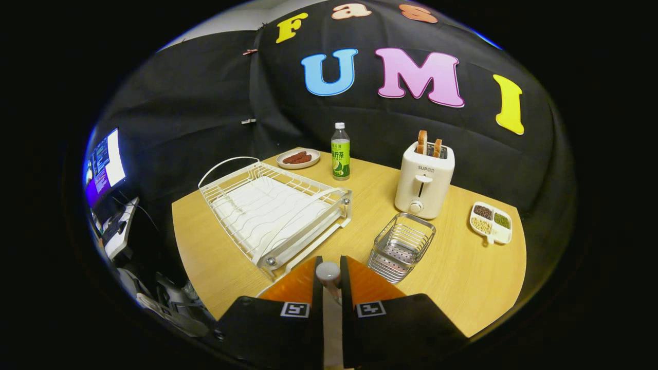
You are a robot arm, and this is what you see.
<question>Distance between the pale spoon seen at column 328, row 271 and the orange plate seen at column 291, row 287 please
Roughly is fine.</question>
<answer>1 in or so.</answer>
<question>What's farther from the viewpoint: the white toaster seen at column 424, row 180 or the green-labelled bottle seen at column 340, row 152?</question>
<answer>The green-labelled bottle, by depth.</answer>
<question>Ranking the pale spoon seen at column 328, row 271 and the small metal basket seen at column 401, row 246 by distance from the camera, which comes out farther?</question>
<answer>Farther: the small metal basket</answer>
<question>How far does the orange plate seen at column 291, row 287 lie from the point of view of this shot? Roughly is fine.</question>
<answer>3 in or so.</answer>
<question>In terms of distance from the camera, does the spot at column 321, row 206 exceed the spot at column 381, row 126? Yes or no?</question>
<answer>No</answer>
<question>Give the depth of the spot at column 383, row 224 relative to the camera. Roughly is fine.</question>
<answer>15 in from the camera.</answer>
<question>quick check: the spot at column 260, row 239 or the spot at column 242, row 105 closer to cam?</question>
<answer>Closer: the spot at column 260, row 239</answer>
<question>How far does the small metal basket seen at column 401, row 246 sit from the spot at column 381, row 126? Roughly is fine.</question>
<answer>About 22 in.</answer>
